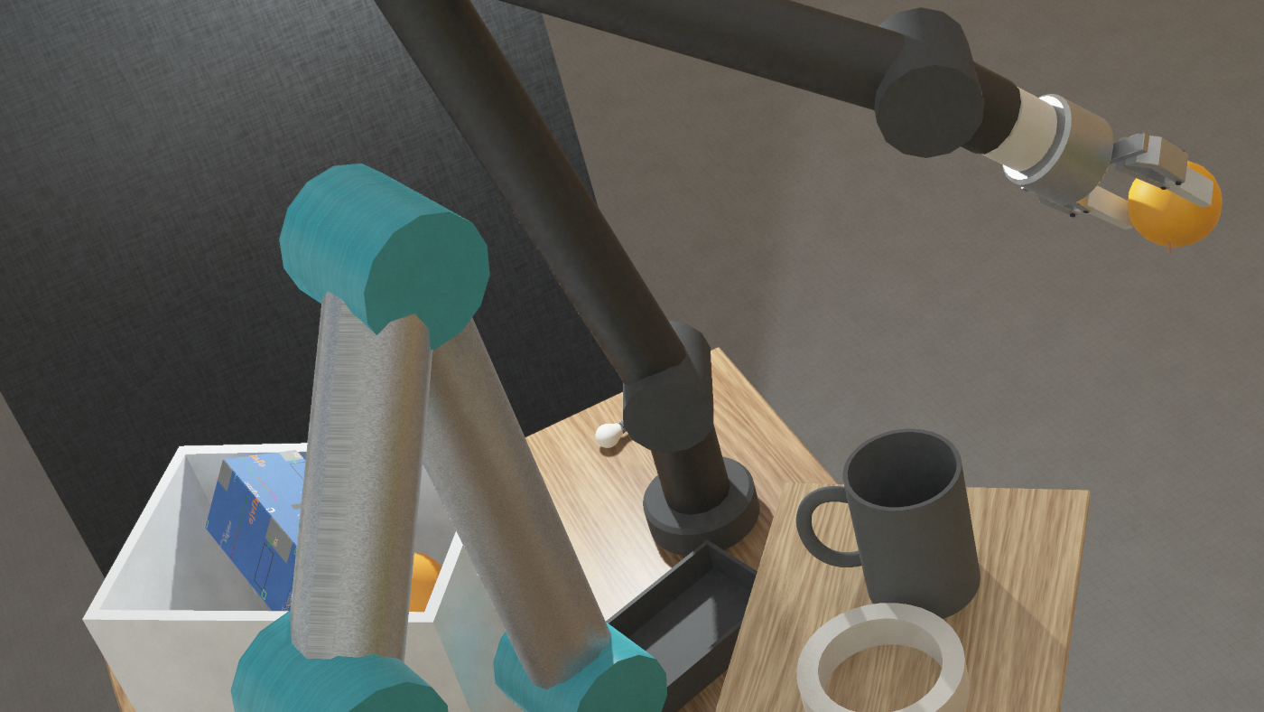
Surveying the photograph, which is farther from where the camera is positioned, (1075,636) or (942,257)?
(942,257)

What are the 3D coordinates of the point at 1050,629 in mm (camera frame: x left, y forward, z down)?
(-259, 1211, 169)

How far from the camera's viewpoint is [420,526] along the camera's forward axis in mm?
1673

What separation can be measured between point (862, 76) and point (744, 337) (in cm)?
186.1

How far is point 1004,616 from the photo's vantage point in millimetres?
1228

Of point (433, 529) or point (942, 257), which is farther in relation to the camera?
point (942, 257)

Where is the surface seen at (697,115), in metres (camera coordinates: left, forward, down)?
(-0.129, 3.856, -0.474)

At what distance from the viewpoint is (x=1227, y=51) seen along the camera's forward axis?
142.08 inches

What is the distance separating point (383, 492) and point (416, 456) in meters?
0.034

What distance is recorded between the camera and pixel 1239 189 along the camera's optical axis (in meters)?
3.285

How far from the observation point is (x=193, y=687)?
5.146 feet

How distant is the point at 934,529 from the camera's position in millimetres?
1191

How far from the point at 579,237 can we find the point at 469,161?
0.642 meters

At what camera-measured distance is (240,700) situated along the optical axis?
113.8 cm

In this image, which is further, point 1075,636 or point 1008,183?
point 1008,183

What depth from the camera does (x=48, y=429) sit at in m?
2.136

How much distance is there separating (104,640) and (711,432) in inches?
21.12
